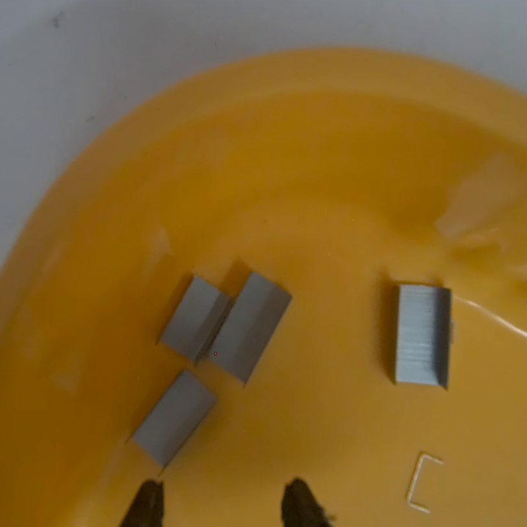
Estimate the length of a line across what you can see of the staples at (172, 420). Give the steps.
Physical size: about 2.4 cm
Edge pixels: (146, 453), (202, 383)
Size in the image = sqrt((202 - 146)^2 + (453 - 383)^2) = 90 px
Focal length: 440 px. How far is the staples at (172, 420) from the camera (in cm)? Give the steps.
Distance from the camera = focal length * physical size / size in the image = 440 * 2.4 / 90 = 11.7 cm
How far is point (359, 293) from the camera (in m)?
0.116
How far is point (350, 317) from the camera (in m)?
0.117
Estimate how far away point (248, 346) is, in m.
0.119
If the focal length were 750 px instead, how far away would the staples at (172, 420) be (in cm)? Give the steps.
Distance from the camera = focal length * physical size / size in the image = 750 * 2.4 / 90 = 20.0 cm
